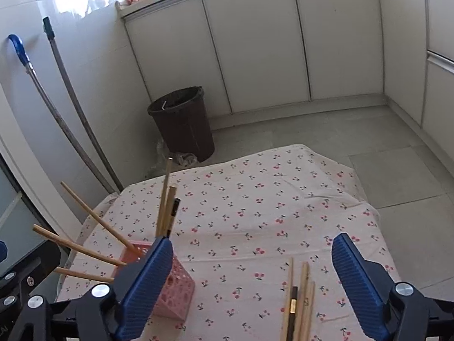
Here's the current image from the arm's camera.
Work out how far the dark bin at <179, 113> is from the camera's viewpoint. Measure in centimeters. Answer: 96.3 cm
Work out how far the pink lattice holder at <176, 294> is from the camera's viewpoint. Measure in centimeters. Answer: 30.4 cm
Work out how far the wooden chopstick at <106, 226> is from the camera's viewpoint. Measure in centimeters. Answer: 29.4 cm
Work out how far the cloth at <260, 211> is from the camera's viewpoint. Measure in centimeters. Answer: 44.8 cm
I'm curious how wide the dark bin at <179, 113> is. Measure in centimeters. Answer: 22.0 cm
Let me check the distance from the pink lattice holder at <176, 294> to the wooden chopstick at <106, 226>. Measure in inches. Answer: 5.2 in
